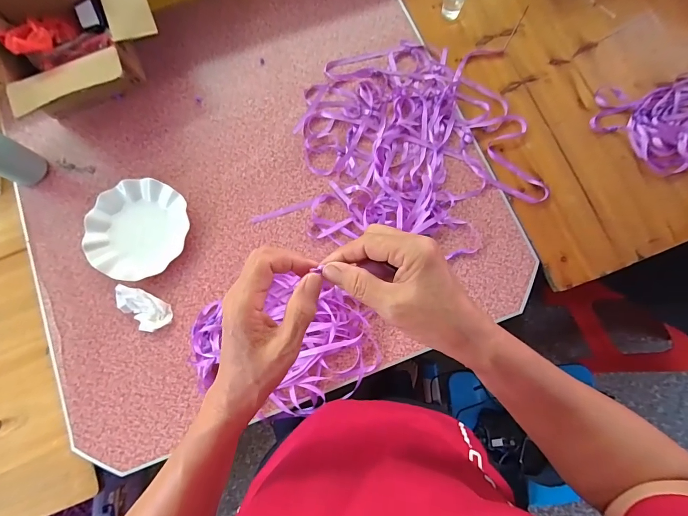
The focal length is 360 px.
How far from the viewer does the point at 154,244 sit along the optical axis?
637mm

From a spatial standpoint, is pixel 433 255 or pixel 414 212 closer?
pixel 433 255

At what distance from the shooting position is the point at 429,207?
63.2cm

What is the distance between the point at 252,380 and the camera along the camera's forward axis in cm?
27.1

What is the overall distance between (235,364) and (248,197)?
44.9cm

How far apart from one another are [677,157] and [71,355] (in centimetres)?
113.7

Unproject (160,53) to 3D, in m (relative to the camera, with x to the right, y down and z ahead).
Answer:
(-0.367, -0.409, 0.712)

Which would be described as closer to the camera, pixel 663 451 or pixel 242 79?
pixel 663 451

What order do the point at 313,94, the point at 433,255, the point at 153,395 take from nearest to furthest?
the point at 433,255
the point at 153,395
the point at 313,94

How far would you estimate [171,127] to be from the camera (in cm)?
69.3

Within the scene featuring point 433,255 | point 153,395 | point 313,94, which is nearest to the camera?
point 433,255

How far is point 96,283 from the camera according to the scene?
640 millimetres

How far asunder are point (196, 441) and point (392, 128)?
58.3 centimetres

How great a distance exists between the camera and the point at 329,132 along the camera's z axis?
2.230 feet

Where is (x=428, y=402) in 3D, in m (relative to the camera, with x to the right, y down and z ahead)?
(0.294, 0.505, 1.240)

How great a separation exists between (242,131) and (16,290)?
0.51m

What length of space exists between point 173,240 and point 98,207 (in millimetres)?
152

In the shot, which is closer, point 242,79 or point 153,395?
point 153,395

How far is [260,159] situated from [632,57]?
0.76 m

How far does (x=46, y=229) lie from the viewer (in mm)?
673

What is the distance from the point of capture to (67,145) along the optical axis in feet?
2.27

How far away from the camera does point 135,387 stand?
60.2 centimetres

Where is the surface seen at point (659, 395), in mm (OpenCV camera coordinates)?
(1125, 491, 1270)
